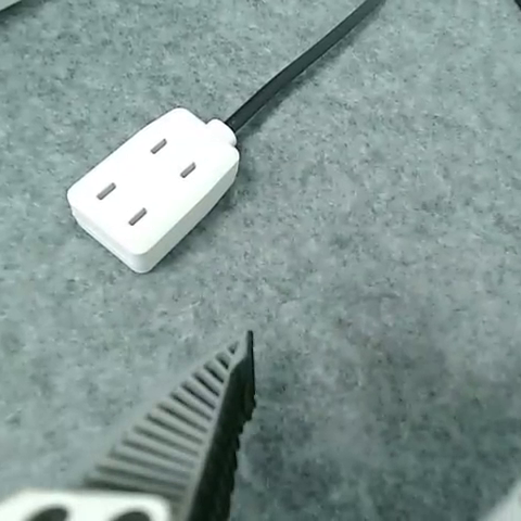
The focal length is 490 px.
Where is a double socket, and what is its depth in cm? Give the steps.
Location: (155, 185)
Edges: (99, 240), (219, 120)
Apparent size = √((219 − 99)² + (240 − 120)²) = 170 px
Physical size ≈ 4.7 cm
Depth = focal length × physical size ÷ apparent size = 490 × 4.7 ÷ 170 = 13.5 cm
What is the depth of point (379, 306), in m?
0.149
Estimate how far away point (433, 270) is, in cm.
15.7
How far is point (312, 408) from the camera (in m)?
0.137
